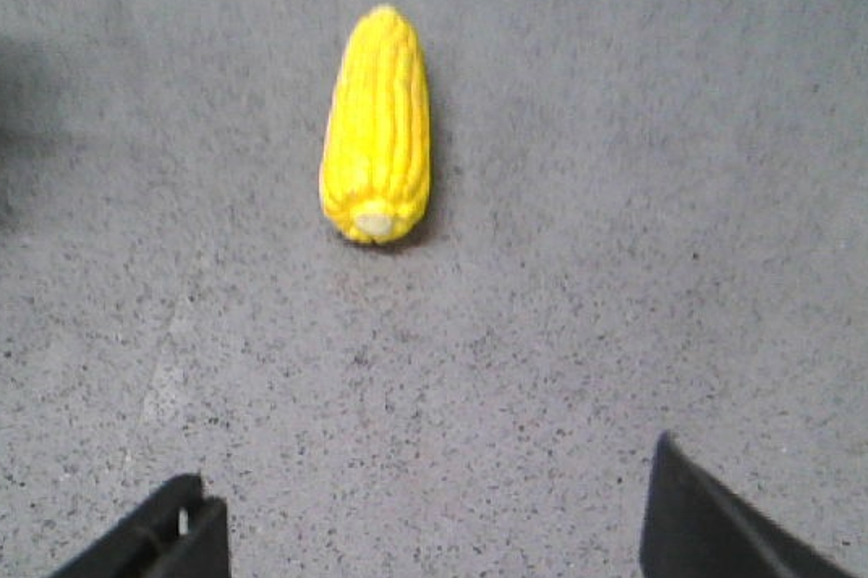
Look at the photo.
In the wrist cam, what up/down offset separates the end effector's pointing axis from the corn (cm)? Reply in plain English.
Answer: The vertical component of the corn's offset from the gripper axis, in the wrist image, is 0.3 centimeters up.
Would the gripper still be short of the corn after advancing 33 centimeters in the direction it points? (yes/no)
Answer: No.
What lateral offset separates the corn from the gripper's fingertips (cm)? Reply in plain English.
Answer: The lateral offset of the corn from the gripper fingertips is 2.2 centimeters to the left.
